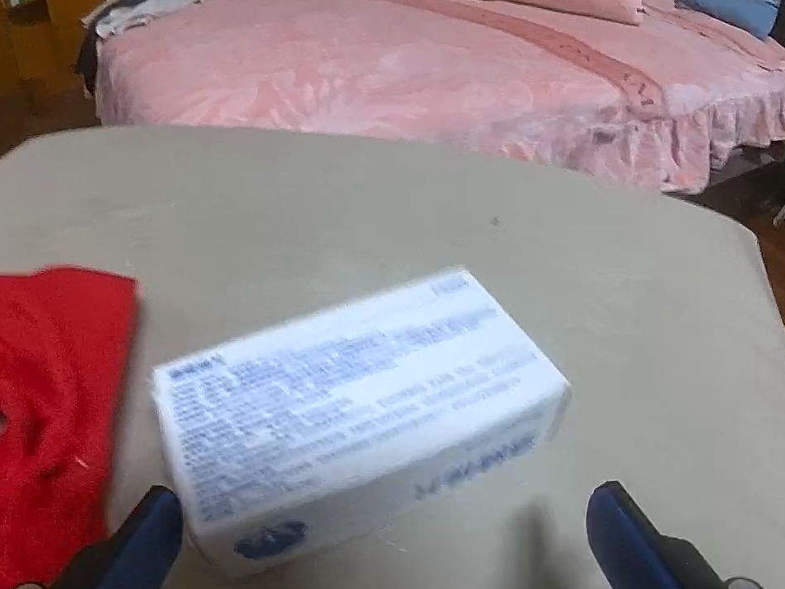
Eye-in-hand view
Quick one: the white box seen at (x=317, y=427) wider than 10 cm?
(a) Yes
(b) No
b
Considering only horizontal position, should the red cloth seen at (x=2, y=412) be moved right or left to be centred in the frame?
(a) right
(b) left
a
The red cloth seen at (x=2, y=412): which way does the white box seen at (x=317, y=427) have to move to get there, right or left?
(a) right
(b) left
b
